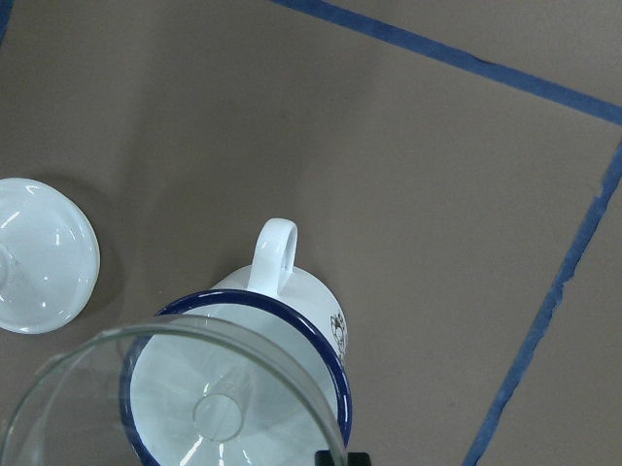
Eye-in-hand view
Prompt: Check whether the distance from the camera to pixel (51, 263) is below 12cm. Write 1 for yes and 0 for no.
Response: 0

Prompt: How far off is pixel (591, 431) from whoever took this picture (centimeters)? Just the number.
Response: 28.6

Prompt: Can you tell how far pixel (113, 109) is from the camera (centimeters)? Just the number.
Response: 29.4

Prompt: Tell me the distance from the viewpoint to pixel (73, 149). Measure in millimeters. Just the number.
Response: 301

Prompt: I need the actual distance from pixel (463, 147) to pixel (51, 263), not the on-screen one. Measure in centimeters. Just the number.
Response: 27.4

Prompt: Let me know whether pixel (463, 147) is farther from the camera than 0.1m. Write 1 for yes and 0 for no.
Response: 1

